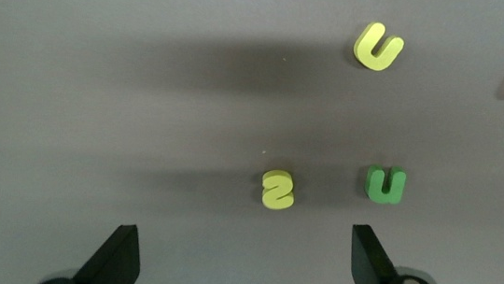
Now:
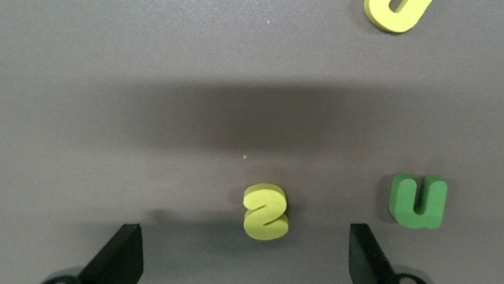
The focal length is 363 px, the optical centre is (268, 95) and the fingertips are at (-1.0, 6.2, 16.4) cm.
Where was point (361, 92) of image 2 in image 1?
[348, 108]
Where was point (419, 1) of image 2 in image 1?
[393, 49]
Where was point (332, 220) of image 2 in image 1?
[325, 195]
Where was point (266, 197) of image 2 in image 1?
[278, 181]
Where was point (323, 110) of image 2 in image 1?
[321, 119]
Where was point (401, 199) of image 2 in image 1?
[373, 183]
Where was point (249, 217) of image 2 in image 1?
[266, 193]
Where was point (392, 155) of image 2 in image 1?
[369, 151]
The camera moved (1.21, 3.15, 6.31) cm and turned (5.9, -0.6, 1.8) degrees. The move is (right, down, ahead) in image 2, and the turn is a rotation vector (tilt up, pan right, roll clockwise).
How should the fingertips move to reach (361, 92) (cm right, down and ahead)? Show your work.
Same point in image 1: (348, 108)
Lens distortion: small
Corrected for the turn = (348, 108) rotated by (-5.9, 0.6, -1.8) degrees = (354, 143)
Parallax in y = 143 − 92 = 51 px
Pixels from centre = 143 − 95 = 48 px
Depth = (focal length × move down − pixels from centre × move ahead) / parallax = (363 × 3.15 − 48 × 6.31) / 51 = (1143.45 − 302.88) / 51 = 840.57 / 51 = 16.5 cm
Right of the camera = (x − centre x) × depth / focal length = (361 − 268) × 16.5 / 363 = 4.2 cm
Down from the camera = (y − centre y) × depth / focal length = (92 − 95) × 16.5 / 363 = -0.1 cm
Offset = (right, down, depth) − fingertips = (4.2, -0.1, 16.5) − (-1.0, 6.2, 16.4) = (5.2, -6.3, 0.1) cm
Between the fingers? no
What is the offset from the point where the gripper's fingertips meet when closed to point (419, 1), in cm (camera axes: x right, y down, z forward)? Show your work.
Same point in image 1: (393, 49)
Lens distortion: small
Corrected for the turn = (393, 49) rotated by (-5.9, 0.6, -1.8) degrees = (395, 83)
Parallax in y = 83 − 1 = 82 px
Pixels from centre = 83 − 95 = -12 px
Depth = (focal length × move down − pixels from centre × move ahead) / parallax = (363 × 3.15 − (-12) × 6.31) / 82 = (1143.45 − (-75.72)) / 82 = 1219.17 / 82 = 14.9 cm
Right of the camera = (x − centre x) × depth / focal length = (419 − 268) × 14.9 / 363 = 6.2 cm
Down from the camera = (y − centre y) × depth / focal length = (1 − 95) × 14.9 / 363 = -3.9 cm
Offset = (right, down, depth) − fingertips = (6.2, -3.9, 14.9) − (-1.0, 6.2, 16.4) = (7.2, -10.1, -1.5) cm
Between the fingers? no
